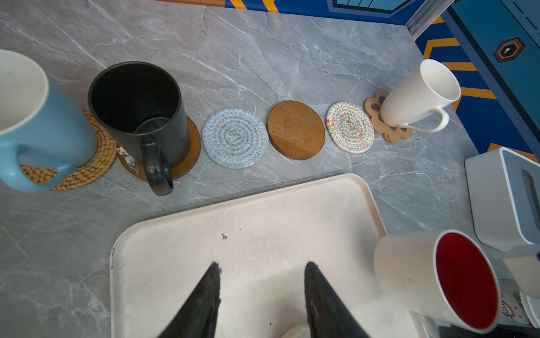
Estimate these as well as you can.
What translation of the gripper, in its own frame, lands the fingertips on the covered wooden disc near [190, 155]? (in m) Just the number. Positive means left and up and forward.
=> 0.104, -0.024, 0.193
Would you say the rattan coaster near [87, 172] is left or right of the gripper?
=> left
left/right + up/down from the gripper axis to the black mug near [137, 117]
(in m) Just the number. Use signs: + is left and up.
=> 0.166, 0.028
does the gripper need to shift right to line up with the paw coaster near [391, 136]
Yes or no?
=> yes
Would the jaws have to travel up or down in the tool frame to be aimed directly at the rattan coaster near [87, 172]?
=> down
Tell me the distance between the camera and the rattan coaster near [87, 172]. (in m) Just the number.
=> 0.244
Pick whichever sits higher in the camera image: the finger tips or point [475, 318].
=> the finger tips
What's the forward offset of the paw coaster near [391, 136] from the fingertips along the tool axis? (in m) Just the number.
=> 0.312
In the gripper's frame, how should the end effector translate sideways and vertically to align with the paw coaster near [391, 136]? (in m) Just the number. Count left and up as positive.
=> -0.272, -0.037
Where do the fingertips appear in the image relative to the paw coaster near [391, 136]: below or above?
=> below
